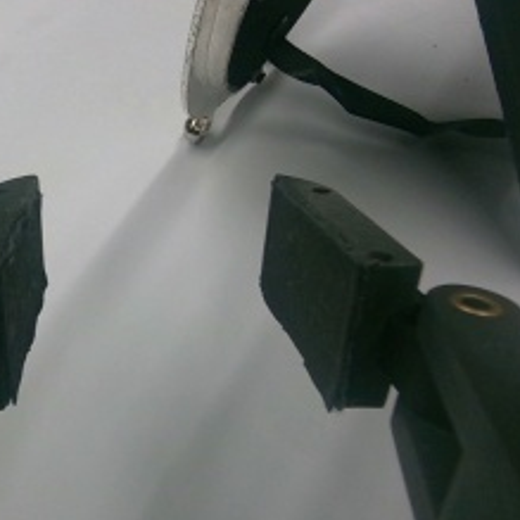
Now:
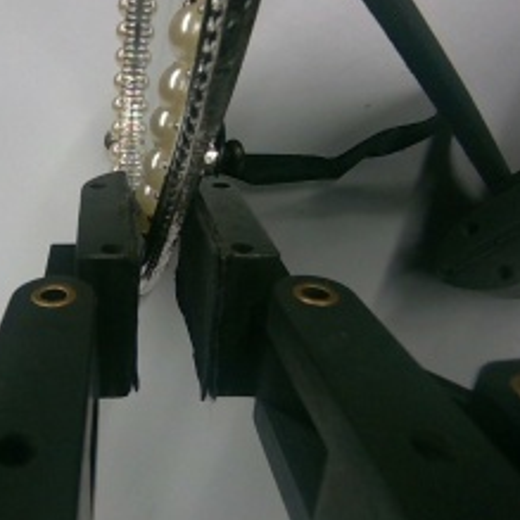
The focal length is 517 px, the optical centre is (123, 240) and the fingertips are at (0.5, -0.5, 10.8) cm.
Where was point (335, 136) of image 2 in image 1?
[435, 100]
